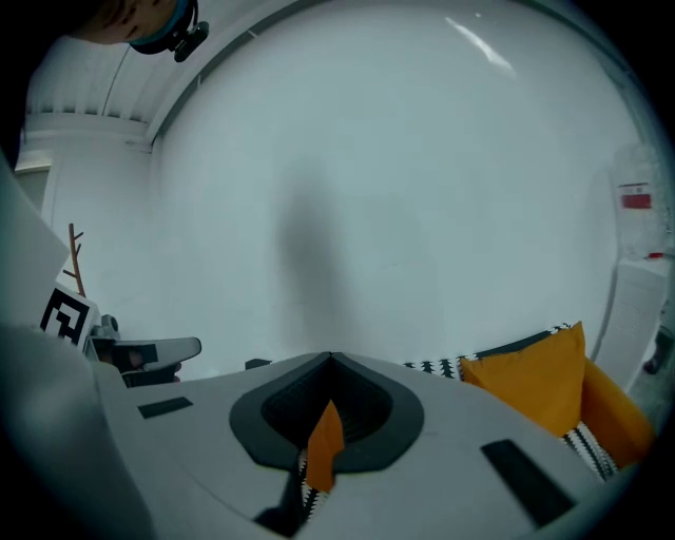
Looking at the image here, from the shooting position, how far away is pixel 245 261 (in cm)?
58.3

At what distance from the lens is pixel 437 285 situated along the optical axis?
40.6cm

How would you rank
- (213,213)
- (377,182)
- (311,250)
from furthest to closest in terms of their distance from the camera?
1. (213,213)
2. (311,250)
3. (377,182)

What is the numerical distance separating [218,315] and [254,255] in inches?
17.42

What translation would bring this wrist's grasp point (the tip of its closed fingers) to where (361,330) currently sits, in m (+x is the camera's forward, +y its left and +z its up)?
(0.401, -0.088, -0.137)

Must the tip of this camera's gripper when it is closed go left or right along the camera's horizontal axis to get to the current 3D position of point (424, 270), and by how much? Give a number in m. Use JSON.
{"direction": "right", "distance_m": 0.249}

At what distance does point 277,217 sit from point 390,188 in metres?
0.366

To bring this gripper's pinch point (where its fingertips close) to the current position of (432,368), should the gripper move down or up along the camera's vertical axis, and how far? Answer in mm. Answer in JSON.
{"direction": "down", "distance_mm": 247}

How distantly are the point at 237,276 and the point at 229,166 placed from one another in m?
0.474

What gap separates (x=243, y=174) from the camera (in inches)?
19.92

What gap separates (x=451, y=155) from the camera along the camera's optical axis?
0.313 m

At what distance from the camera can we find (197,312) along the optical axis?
78.5 centimetres

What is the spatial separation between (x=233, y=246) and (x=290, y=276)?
0.298 m

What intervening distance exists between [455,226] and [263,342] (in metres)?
0.830

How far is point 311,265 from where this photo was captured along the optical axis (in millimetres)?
506

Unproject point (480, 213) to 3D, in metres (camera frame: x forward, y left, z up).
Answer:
(0.326, -0.384, 0.161)

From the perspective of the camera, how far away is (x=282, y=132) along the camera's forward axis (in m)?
0.428

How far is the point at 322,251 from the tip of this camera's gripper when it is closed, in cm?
39.9

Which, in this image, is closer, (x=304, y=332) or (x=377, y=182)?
(x=377, y=182)

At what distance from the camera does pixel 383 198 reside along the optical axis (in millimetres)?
398

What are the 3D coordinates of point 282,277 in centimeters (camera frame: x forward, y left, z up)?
(55.0, 19.5, -1.6)

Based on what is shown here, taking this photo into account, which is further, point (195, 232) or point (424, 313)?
point (195, 232)

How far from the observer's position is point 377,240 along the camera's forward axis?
1.410 ft

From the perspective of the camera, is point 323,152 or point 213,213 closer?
point 323,152

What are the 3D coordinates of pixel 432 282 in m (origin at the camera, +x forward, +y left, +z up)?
(0.408, -0.270, -0.024)

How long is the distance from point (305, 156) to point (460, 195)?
0.464 metres

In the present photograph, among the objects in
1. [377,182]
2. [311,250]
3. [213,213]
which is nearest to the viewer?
[377,182]
